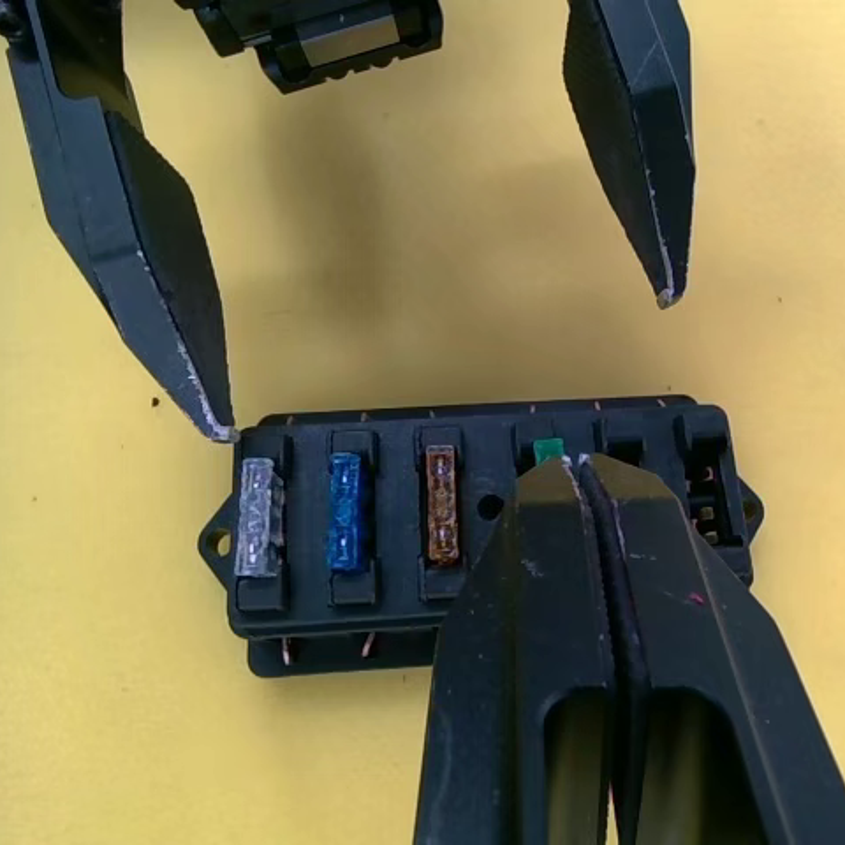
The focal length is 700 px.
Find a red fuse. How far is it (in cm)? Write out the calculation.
Pixel: (442, 544)
Opposite edges: (441, 446), (444, 565)
Size in the image = √((444 − 441)² + (565 − 446)²) = 119 px
Real size ≈ 2.0 cm
Depth = focal length × real size / size in the image = 700 × 2.0 / 119 = 11.8 cm
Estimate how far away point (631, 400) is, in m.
0.13
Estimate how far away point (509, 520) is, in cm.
7.6
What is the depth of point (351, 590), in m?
0.11
